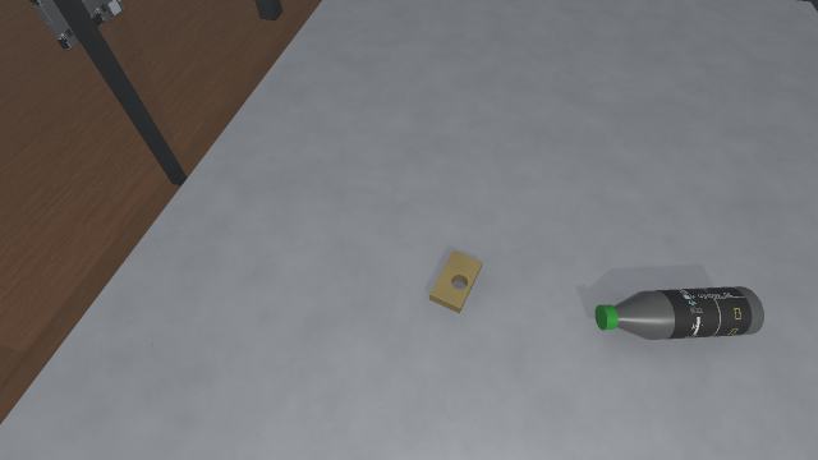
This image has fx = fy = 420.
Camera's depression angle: 53°
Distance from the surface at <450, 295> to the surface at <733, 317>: 32.6 centimetres
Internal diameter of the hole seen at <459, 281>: 2.2 centimetres
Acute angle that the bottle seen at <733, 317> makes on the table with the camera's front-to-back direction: 86°
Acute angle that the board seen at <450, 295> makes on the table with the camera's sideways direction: 63°
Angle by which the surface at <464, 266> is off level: 0°
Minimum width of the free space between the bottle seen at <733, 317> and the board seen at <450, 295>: 15.0 centimetres
